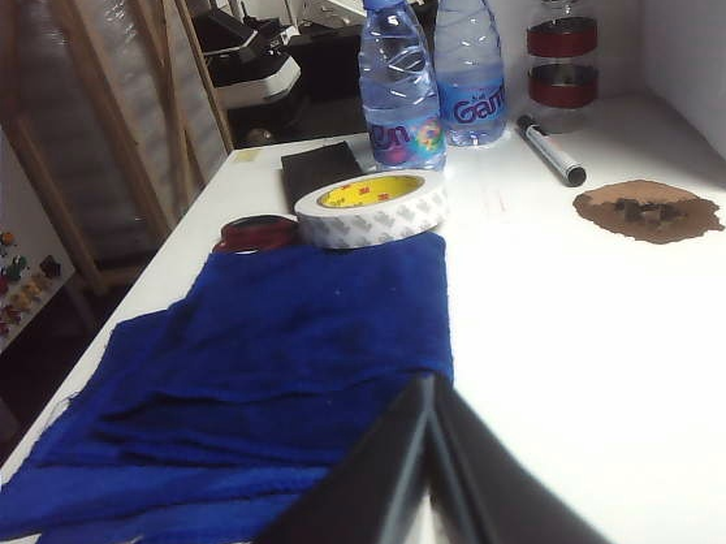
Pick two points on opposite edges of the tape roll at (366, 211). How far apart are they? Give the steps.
Real span ≈ 10.9 cm
Opposite edges: (300, 222), (446, 196)
Apparent span = √((446 − 300)² + (222 − 196)²) = 148 px
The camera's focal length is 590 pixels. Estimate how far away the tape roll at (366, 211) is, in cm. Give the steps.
Distance = focal length × real span / apparent span = 590 × 10.9 / 148 = 43.5 cm
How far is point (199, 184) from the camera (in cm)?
219.0
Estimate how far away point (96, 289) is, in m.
1.91
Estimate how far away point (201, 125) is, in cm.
227.0
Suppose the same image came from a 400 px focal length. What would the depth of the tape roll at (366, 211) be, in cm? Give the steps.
Distance = focal length × real span / apparent span = 400 × 10.9 / 148 = 29.5 cm
